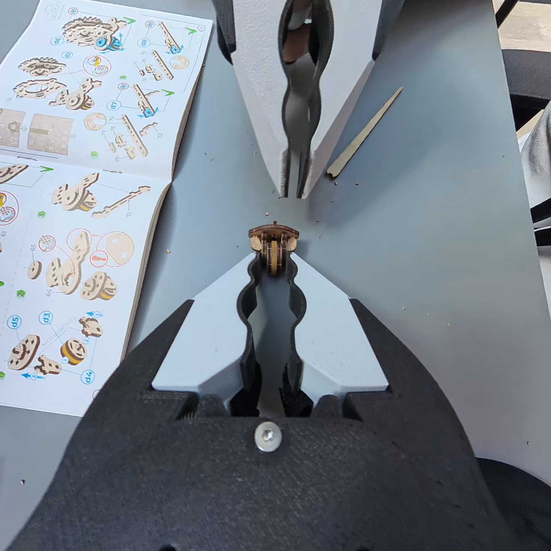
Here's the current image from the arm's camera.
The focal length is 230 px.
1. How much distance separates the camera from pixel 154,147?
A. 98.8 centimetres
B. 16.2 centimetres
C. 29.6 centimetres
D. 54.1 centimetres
B. 16.2 centimetres
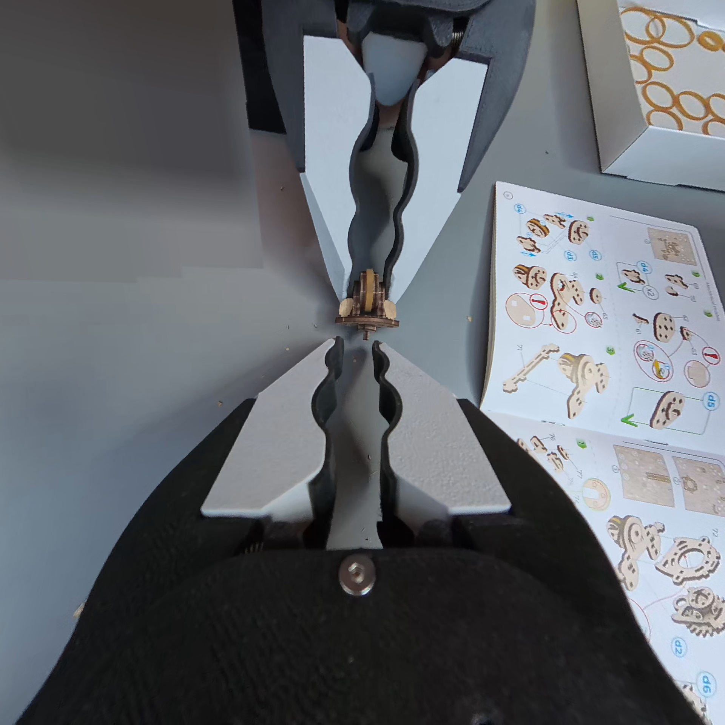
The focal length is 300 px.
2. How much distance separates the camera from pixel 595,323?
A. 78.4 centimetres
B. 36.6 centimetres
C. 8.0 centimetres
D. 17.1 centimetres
D. 17.1 centimetres
